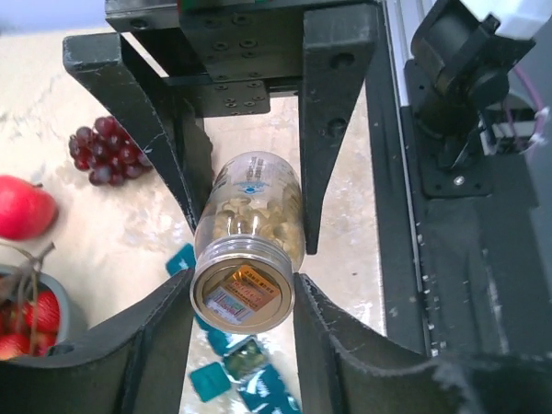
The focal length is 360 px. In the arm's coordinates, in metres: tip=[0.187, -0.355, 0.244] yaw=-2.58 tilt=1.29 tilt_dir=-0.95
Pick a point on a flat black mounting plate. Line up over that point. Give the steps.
Flat black mounting plate: pixel (230, 55)
Spot straight below the gripper: (243, 282)
Error right in the image ≈ 0.004 m
Error up in the image ≈ 0.073 m
Image right, in the arm's axes = (cos(yaw), sin(yaw)) = (cos(-2.58), sin(-2.58)) = (-0.846, -0.533)
Image up, in the arm's axes = (-sin(yaw), cos(yaw)) = (0.533, -0.846)
Move = error right × image right + error up × image up = 0.004 × (-0.846, -0.533) + 0.073 × (0.533, -0.846) = (0.036, -0.064) m
Target = tip + move = (0.187, -0.355) + (0.036, -0.064) = (0.223, -0.419) m
Distance to move = √(0.036² + (-0.064)²) = 0.073 m
Lined up to begin with (within 0.02 m)? 0.073 ≥ 0.02, so no
